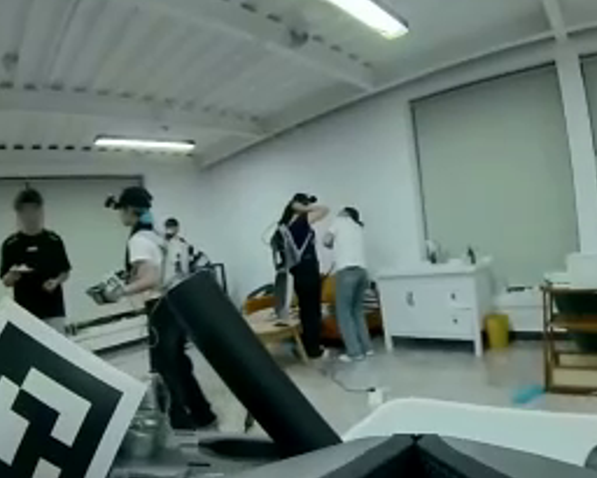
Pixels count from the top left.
- range to the surface at (567, 232): 2.4 m
- range offset the surface at (451, 215) behind the surface at (549, 276): 1.2 m
- viewer distance to the surface at (535, 343): 2.4 m
- the surface at (523, 108) depth estimate: 2.6 m
- Distance (the surface at (535, 343), the surface at (549, 276)): 0.8 m
- the surface at (101, 353) observed depth: 4.7 m
- the surface at (278, 306) depth value: 3.2 m
